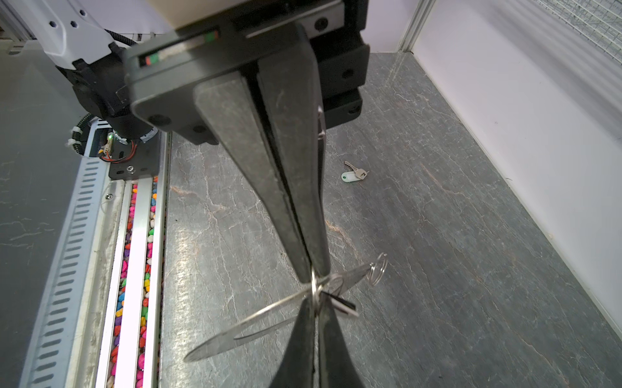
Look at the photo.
fingertip plane to the silver key: 35.6cm.
the silver key horizontal offset from tool tip: Right: 9.9cm.
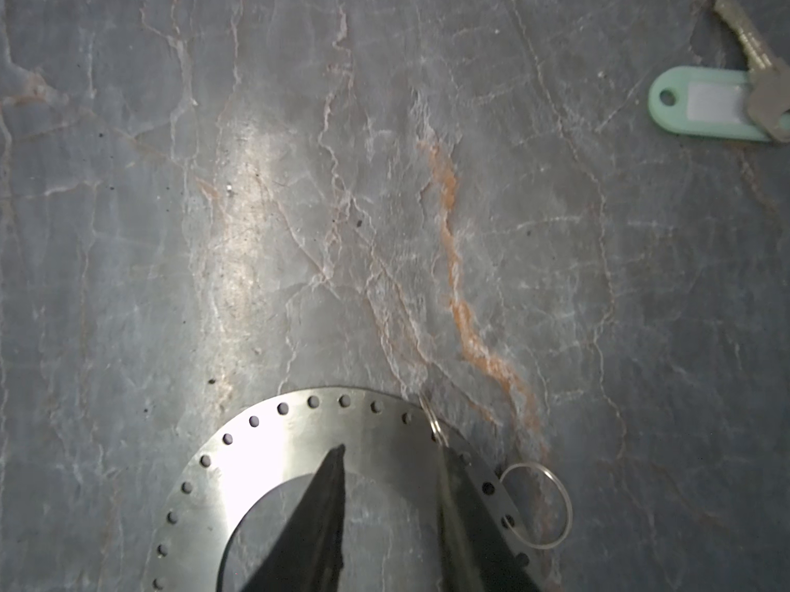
fingertip plane to the key seen at (788, 88): 6.7cm.
the key seen at (788, 88) horizontal offset from tool tip: Right: 13.6cm.
